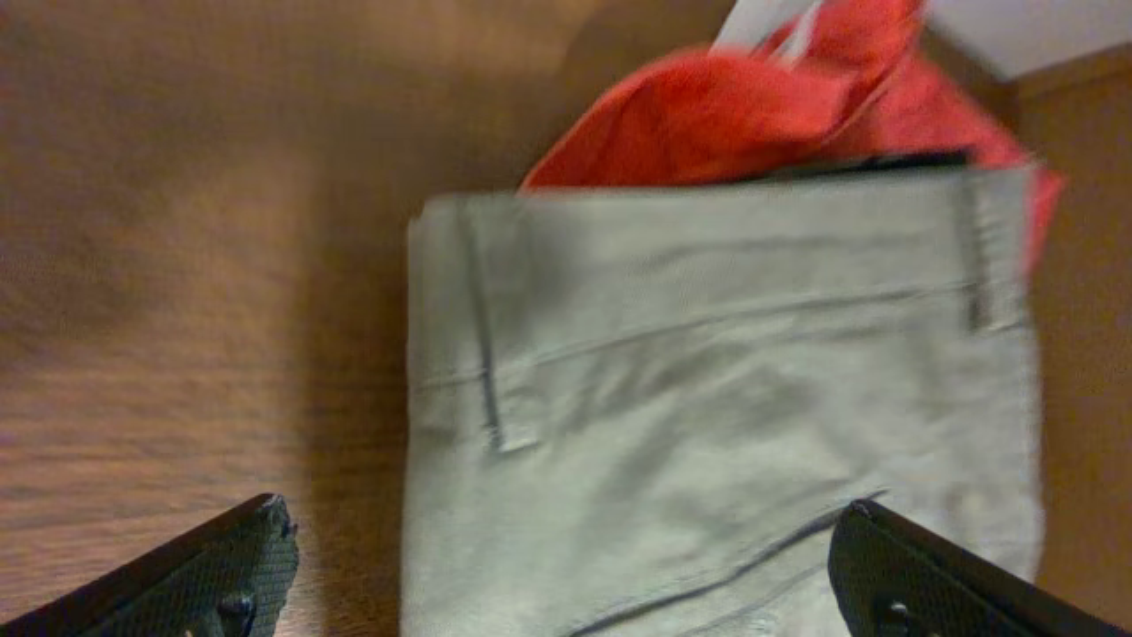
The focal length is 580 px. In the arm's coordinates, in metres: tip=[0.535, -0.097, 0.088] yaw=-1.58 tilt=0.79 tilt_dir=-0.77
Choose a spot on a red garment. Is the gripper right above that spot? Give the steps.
Red garment: pixel (717, 115)
Spot straight below the gripper: (420, 473)
Error right in the image ≈ 0.110 m
Error up in the image ≈ 0.124 m
Image right, in the arm's axes = (cos(yaw), sin(yaw)) = (cos(-1.58), sin(-1.58)) = (-0.009, -1.000)
Image up, in the arm's axes = (-sin(yaw), cos(yaw)) = (1.000, -0.009)
Move = error right × image right + error up × image up = 0.110 × (-0.009, -1.000) + 0.124 × (1.000, -0.009) = (0.123, -0.111) m
Target = tip + move = (0.535, -0.097) + (0.123, -0.111) = (0.658, -0.208) m
Length of the move = √(0.123² + (-0.111)²) = 0.166 m
Lined up (within 0.02 m)? 0.166 ≥ 0.02, so no
